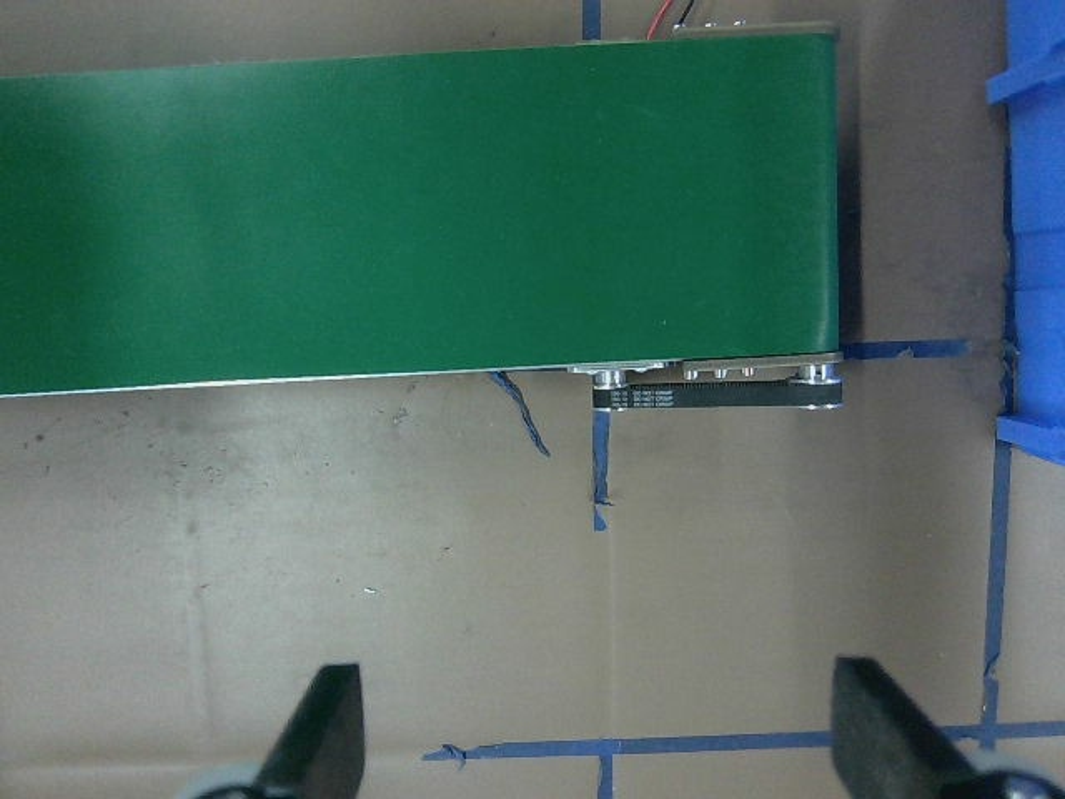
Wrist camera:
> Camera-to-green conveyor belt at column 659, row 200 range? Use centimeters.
Around 36.8 centimetres.
